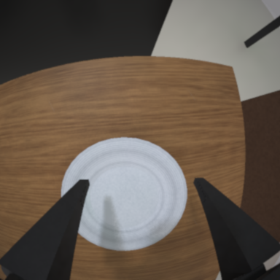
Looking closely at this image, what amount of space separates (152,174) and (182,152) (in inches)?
1.78

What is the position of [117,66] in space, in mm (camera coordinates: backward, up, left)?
(-154, 89, 27)

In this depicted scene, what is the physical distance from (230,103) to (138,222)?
20.8cm

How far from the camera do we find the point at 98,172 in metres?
0.147

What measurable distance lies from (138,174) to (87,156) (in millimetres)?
60

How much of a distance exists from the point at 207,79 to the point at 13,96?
27.4 cm

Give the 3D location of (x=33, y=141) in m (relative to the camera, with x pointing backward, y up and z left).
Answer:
(-0.141, -0.001, 0.132)

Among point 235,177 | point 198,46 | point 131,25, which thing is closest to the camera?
point 235,177

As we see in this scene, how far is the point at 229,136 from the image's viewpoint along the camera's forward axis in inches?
6.95

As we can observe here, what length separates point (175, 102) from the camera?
164mm

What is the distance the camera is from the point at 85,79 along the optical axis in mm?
149

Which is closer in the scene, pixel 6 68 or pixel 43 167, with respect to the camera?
pixel 43 167

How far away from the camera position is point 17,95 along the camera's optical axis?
136 mm

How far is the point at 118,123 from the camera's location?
0.156 m

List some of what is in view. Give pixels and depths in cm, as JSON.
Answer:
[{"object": "plate", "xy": [128, 193], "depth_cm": 15.4}]

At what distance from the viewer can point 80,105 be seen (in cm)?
14.9

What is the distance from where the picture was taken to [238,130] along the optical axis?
0.589 ft

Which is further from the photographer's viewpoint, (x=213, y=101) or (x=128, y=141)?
(x=213, y=101)
